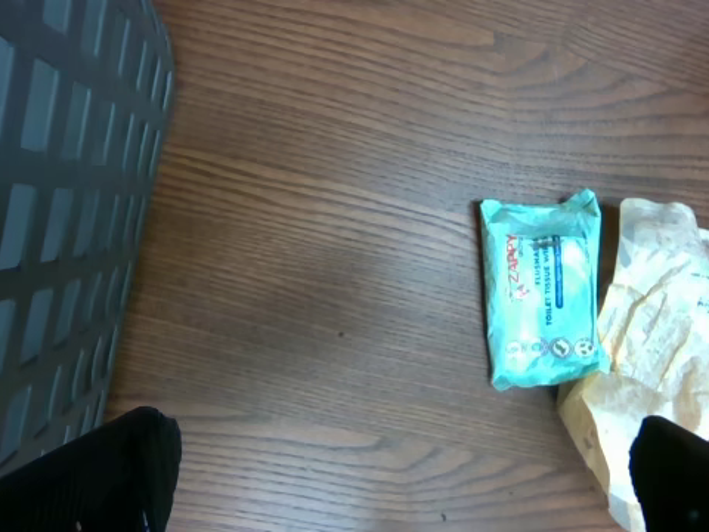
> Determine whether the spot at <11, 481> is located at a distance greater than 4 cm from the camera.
Yes.
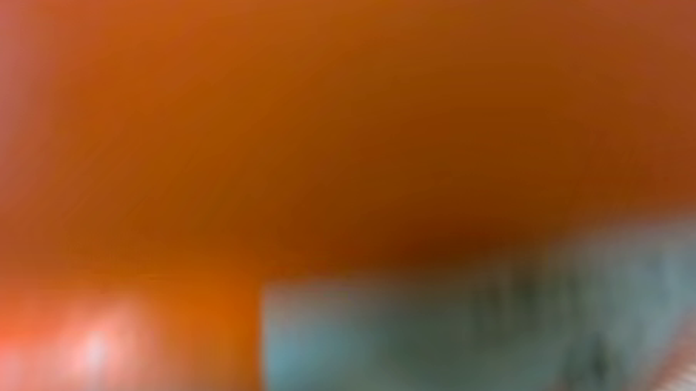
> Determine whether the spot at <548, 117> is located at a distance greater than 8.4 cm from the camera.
Yes.
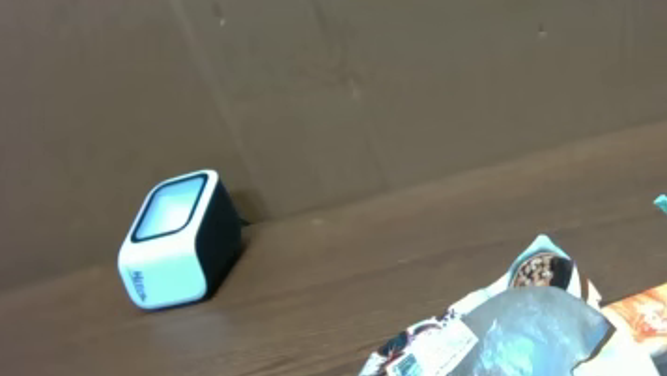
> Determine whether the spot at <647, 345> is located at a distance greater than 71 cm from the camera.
No.
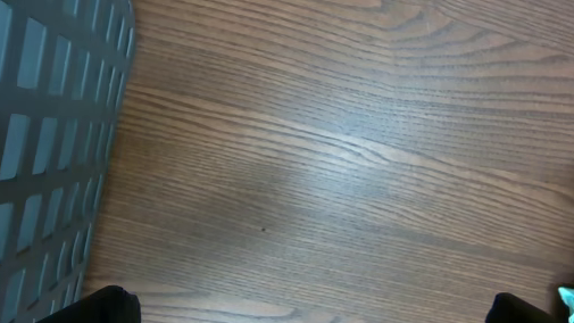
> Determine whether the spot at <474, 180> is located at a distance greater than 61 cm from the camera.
No.
